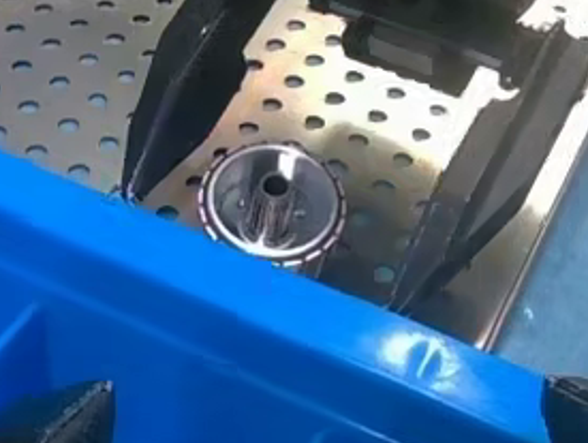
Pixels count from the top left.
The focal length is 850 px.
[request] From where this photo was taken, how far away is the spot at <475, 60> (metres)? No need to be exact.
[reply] Around 0.22 metres.
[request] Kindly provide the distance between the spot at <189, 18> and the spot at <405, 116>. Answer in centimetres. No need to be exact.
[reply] roughly 9 centimetres
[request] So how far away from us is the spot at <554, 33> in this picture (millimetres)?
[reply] Roughly 200 millimetres from the viewpoint.
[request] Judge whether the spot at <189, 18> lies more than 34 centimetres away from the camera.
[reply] no
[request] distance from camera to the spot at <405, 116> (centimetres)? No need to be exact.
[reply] Close to 27 centimetres.
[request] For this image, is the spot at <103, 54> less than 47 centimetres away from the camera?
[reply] yes
